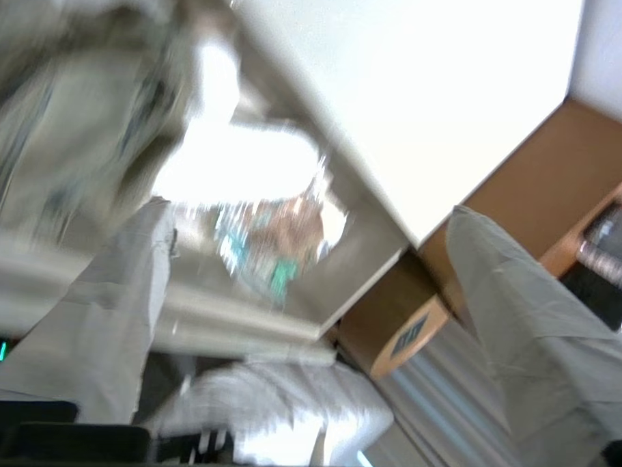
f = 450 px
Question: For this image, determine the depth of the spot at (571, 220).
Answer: I'd estimate 27.1 inches.

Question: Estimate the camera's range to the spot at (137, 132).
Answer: It's roughly 18.2 inches from the lens.

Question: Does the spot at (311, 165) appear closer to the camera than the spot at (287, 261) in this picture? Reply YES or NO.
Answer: YES.

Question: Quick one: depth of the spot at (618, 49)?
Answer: 23.7 inches.

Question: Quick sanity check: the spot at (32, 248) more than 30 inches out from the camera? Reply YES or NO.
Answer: NO.

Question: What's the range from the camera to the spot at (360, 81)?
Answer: 15.8 inches from the camera.

